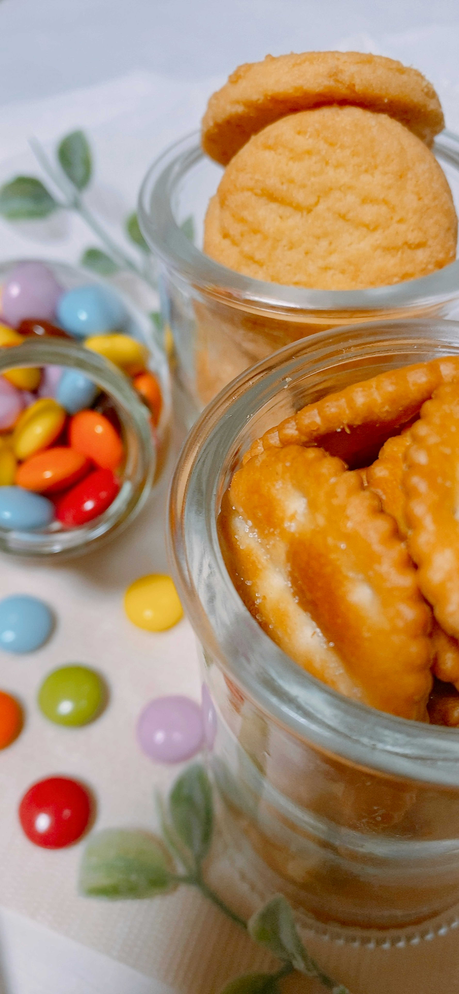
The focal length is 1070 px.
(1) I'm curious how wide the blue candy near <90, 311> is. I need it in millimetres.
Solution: 12 millimetres
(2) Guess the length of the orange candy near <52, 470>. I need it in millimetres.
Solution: 17 millimetres
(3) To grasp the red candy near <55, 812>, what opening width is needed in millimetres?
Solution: 13 millimetres
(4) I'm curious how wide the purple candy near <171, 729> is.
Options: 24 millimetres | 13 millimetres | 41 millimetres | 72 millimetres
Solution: 13 millimetres
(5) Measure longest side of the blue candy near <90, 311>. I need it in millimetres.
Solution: 17 millimetres
